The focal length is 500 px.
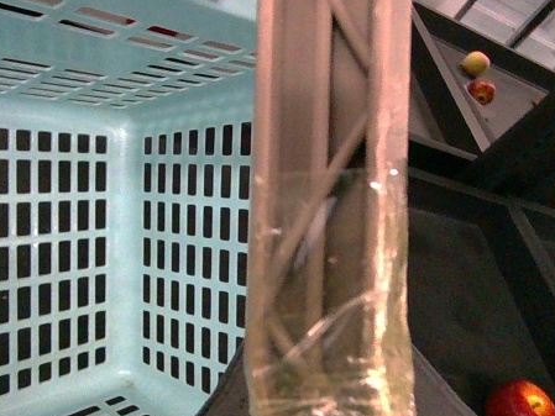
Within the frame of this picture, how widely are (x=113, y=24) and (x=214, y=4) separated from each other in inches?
1.57

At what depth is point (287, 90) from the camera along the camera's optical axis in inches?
2.87

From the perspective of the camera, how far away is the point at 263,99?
7.3cm

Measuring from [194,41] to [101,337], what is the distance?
245mm

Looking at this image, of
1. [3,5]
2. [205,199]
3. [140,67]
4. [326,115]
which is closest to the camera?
[326,115]

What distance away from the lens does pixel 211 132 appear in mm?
305

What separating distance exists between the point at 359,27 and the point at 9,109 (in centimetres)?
29.0

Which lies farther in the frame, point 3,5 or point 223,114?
point 223,114

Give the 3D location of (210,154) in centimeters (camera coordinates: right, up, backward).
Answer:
(-4.2, 3.3, -30.9)

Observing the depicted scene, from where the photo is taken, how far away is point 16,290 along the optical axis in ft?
1.04

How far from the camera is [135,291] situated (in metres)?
0.37

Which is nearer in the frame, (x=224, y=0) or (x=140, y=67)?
(x=224, y=0)

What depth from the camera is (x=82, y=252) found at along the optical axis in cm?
34.8

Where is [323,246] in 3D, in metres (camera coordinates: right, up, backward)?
(0.007, -0.006, -0.074)

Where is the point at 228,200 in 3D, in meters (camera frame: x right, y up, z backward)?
(-0.030, 0.005, -0.303)

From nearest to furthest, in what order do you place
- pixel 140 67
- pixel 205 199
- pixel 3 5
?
pixel 3 5 → pixel 140 67 → pixel 205 199

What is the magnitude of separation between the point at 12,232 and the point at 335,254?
298 mm

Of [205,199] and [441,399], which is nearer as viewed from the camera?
[441,399]

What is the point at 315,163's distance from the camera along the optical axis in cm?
7.3

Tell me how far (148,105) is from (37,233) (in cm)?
11.3

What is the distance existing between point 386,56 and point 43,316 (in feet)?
1.07

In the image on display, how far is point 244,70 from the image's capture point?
258mm

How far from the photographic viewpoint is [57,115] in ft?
1.05
